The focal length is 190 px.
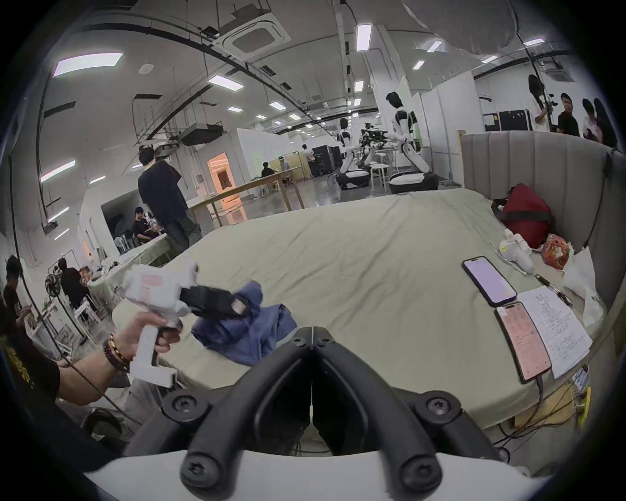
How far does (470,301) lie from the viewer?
0.896 feet

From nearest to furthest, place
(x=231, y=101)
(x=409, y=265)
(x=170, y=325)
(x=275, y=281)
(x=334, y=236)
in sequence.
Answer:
(x=170, y=325), (x=409, y=265), (x=275, y=281), (x=334, y=236), (x=231, y=101)

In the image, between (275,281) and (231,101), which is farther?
(231,101)

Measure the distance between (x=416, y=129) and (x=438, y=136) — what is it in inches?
25.89

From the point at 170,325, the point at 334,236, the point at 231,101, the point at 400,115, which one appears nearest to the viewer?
the point at 170,325

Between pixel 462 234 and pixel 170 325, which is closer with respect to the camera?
pixel 170 325

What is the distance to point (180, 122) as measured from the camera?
16.424 ft

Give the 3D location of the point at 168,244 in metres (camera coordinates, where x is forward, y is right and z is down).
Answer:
(1.743, -1.707, -0.074)

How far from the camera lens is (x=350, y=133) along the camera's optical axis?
3228 mm

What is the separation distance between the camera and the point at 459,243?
1.440 ft

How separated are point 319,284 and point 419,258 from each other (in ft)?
0.910

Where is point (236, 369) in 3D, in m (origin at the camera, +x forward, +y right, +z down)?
(0.283, -0.144, 0.222)

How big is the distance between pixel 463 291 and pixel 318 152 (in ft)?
26.875

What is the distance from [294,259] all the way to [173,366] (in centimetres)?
47.8

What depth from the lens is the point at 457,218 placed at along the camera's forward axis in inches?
22.30

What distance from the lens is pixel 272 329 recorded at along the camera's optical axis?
0.318m

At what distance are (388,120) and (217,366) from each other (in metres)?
6.346

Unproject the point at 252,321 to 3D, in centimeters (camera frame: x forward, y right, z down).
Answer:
(33.2, -11.8, 13.8)

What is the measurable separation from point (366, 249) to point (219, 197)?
2259 millimetres

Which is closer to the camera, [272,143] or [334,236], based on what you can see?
[334,236]

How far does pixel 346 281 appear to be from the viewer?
17.61 inches

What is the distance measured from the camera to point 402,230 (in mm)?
608

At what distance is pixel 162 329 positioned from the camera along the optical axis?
0.230 metres
